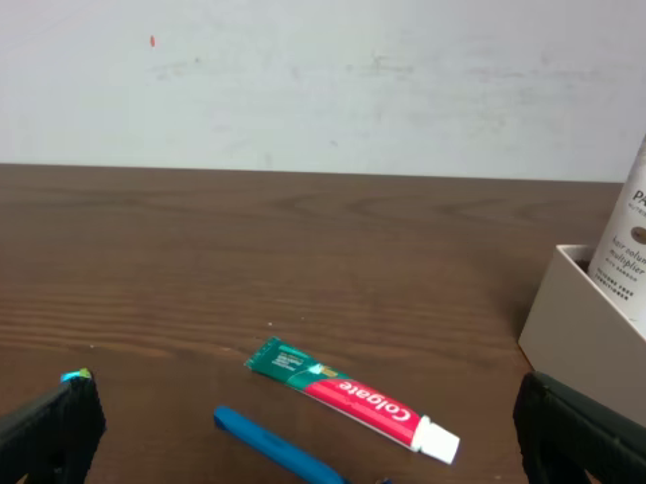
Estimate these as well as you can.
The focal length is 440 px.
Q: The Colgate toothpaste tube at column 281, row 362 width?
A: I'd say 2.1 cm.
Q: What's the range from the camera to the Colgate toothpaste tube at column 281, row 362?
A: I'd estimate 30.8 cm.
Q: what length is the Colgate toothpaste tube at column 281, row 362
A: I make the Colgate toothpaste tube at column 281, row 362 about 14.4 cm.
